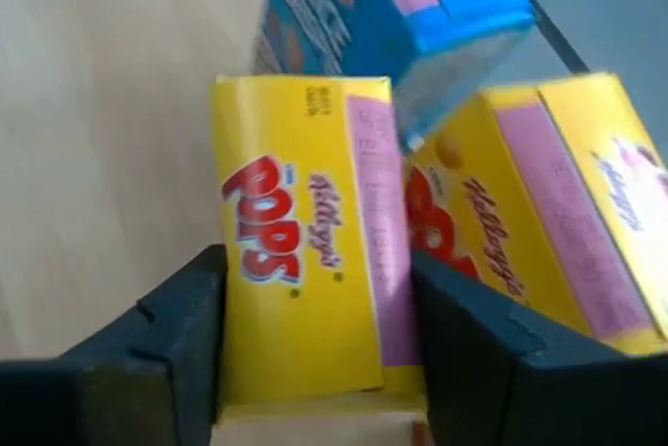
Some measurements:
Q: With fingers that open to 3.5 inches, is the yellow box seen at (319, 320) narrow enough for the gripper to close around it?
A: yes
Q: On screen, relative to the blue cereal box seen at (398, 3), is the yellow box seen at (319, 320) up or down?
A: down
